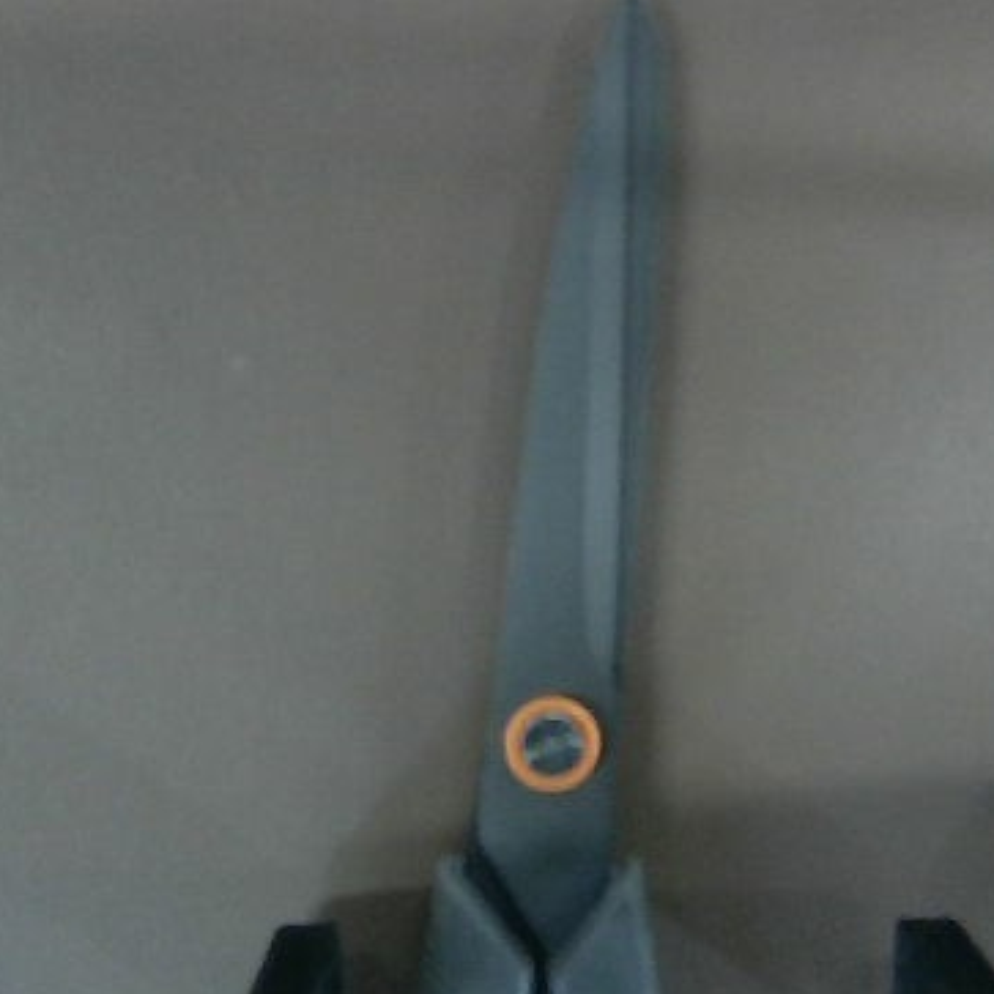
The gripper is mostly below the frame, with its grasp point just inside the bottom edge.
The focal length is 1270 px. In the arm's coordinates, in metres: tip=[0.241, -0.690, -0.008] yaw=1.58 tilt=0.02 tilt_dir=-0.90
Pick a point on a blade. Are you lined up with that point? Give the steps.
Blade: pixel (546, 844)
Where the gripper would land: (612, 982)
Gap right in the picture ≈ -0.009 m
Gap up in the picture ≈ 0.025 m
Picture right, in the arm's axes = (cos(yaw), sin(yaw)) = (cos(1.58), sin(1.58)) = (-0.009, 1.000)
Picture up, in the arm's axes = (-sin(yaw), cos(yaw)) = (-1.000, -0.009)
Move = gap right × picture right + gap up × picture up = -0.009 × (-0.009, 1.000) + 0.025 × (-1.000, -0.009) = (-0.025, -0.009) m
New position = tip + move = (0.241, -0.690) + (-0.025, -0.009) = (0.216, -0.699) m
Distance to move = √((-0.025)² + (-0.009)²) = 0.027 m
Lined up (within 0.02 m)? 0.027 ≥ 0.02, so no
